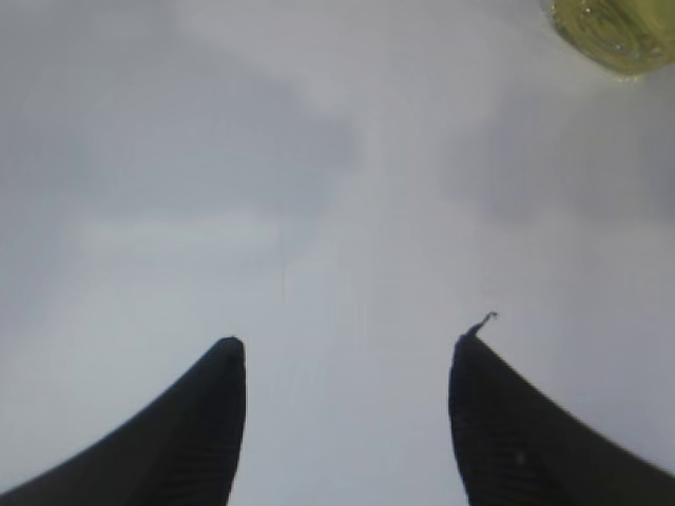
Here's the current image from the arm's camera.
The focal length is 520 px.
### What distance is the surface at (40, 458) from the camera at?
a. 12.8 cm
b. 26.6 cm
b.

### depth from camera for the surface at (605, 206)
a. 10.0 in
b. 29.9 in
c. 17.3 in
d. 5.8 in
a.

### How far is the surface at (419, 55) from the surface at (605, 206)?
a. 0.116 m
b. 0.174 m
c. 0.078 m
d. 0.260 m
a.

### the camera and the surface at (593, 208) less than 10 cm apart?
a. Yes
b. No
b.

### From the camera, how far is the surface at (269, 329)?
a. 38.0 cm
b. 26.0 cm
b.

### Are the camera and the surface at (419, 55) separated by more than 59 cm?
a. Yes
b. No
b.

